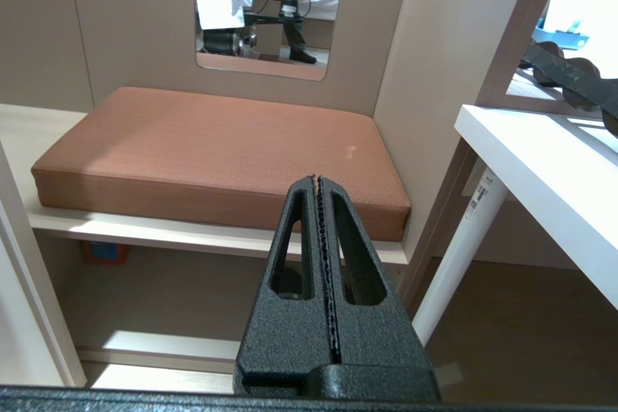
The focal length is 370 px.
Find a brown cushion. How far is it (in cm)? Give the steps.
Location: (220, 149)
Edge pixels: (54, 143), (399, 178)
Apparent size = sqrt((399 - 54)**2 + (178 - 143)**2) = 347 px
Real size ~ 66.8 cm
Distance = focal length * real size / apparent size = 370 * 66.8 / 347 = 71.2 cm
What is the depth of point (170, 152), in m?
0.713
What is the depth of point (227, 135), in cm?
80.1
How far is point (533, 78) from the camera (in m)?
0.578
